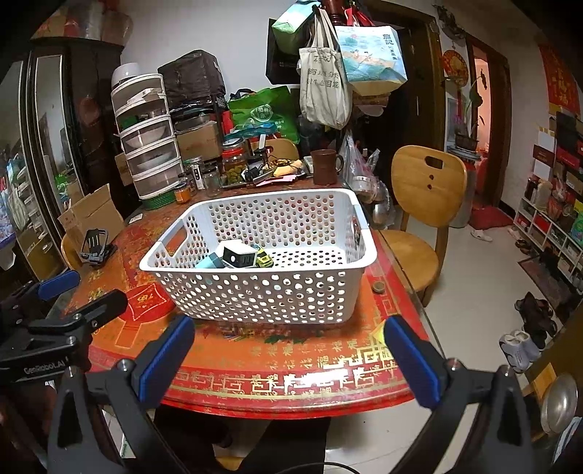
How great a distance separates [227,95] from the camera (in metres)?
1.269

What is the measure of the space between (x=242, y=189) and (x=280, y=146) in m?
0.531

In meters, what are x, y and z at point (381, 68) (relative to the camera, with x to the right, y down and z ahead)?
(0.363, -0.716, 0.607)

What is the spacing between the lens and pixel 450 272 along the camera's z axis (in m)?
1.299

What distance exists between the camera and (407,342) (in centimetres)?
8.5

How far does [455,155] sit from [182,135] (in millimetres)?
2240

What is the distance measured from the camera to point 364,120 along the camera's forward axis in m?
0.989

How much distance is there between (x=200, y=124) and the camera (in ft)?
3.475

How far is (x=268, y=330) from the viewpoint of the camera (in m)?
0.314

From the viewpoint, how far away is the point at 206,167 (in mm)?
868

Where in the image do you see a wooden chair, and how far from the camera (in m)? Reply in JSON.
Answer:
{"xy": [426, 204], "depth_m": 0.881}

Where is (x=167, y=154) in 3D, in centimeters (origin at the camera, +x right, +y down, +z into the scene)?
(-51.4, -40.7, 78.9)

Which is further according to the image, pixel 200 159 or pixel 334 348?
pixel 200 159

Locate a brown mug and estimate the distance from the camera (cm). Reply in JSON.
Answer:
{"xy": [325, 166], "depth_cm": 71.4}

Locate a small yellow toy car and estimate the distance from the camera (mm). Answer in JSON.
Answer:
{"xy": [263, 258], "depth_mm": 406}

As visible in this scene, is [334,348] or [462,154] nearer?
[334,348]

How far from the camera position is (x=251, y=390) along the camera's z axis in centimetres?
23.9

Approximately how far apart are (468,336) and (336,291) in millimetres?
1227

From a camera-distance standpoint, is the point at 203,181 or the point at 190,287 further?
the point at 203,181

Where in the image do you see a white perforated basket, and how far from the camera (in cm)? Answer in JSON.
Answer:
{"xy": [349, 270], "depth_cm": 22.1}

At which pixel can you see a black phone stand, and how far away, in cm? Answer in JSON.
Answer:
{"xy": [96, 245], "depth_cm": 51.7}

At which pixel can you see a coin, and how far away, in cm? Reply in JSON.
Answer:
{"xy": [378, 287], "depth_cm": 34.5}

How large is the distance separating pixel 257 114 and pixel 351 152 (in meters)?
0.615
